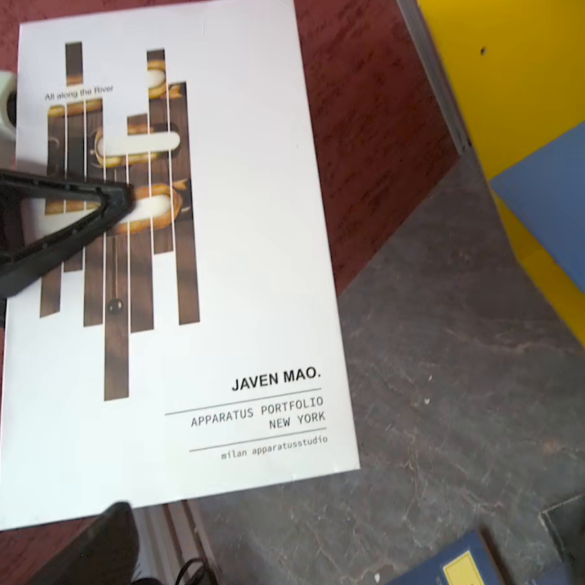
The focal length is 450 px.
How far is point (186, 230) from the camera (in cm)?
24.1
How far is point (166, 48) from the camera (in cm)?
27.1
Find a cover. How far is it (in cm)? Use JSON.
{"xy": [176, 388], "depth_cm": 21.8}
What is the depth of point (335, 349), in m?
0.22
